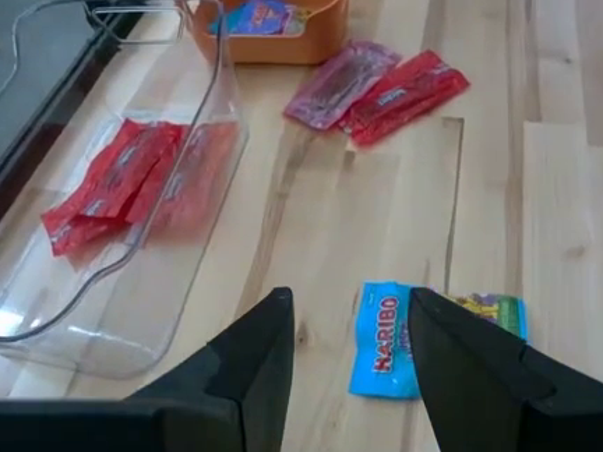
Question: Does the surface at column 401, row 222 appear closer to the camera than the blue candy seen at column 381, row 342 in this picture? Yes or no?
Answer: no

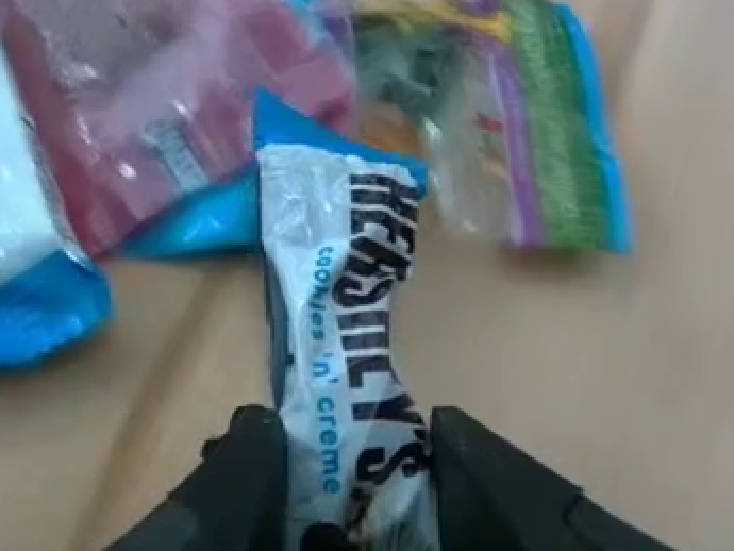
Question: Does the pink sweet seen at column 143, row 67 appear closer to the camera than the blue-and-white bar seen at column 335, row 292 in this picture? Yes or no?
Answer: no

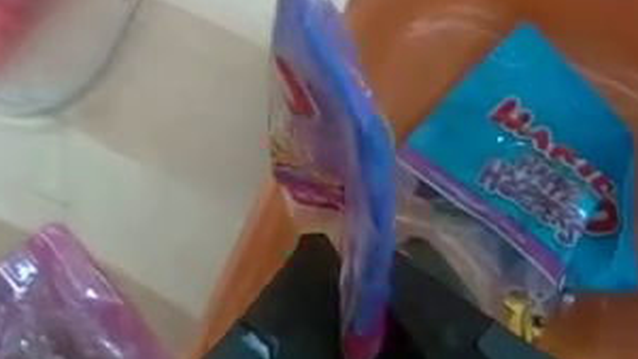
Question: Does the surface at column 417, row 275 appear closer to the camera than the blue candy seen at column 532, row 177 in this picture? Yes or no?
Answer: yes

